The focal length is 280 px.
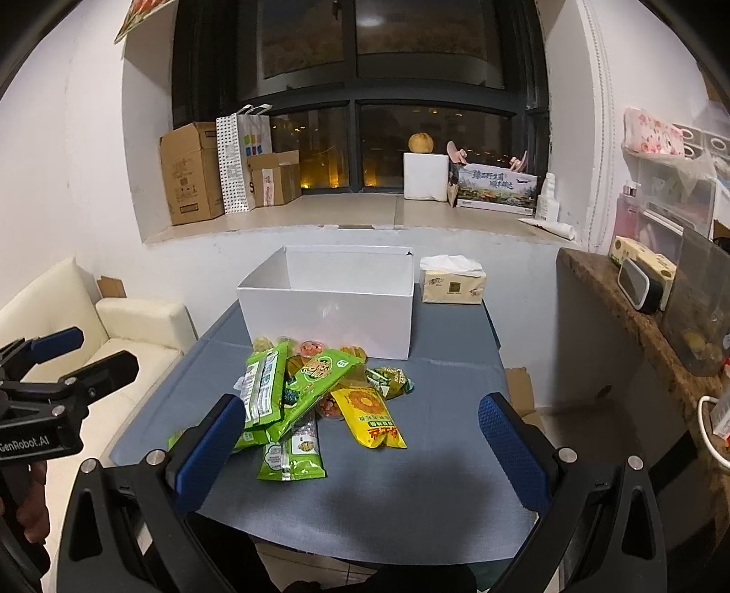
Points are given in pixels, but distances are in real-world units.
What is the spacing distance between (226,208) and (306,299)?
804 millimetres

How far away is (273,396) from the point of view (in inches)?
12.40

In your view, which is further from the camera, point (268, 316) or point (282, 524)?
point (268, 316)

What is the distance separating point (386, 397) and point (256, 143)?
1.099m

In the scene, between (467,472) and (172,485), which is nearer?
(172,485)

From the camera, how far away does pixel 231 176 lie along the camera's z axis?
913mm

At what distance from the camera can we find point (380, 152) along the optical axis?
3.632 ft

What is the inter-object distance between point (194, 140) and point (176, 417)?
0.933 metres

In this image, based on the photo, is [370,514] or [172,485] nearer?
[172,485]

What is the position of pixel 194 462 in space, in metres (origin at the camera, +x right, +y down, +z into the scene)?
(-0.051, 0.048, 0.061)

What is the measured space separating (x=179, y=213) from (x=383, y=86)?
97.1 cm

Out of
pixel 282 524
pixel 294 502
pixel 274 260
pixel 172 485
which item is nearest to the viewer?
pixel 172 485

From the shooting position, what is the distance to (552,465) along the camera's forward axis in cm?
5.6

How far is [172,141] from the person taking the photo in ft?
2.512

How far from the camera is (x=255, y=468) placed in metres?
0.275

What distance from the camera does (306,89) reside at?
3.137 ft

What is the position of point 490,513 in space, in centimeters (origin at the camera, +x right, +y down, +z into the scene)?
(13.9, 23.3, 21.5)

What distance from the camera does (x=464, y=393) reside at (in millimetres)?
379

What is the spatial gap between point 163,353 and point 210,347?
0.589 m

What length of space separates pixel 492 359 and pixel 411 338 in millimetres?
150

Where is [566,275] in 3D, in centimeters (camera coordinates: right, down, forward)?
(58.7, -7.1, 66.9)

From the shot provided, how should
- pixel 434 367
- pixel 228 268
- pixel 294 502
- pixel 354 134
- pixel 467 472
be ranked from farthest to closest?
pixel 354 134 > pixel 228 268 > pixel 434 367 > pixel 467 472 > pixel 294 502

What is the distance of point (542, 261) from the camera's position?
2.184 feet
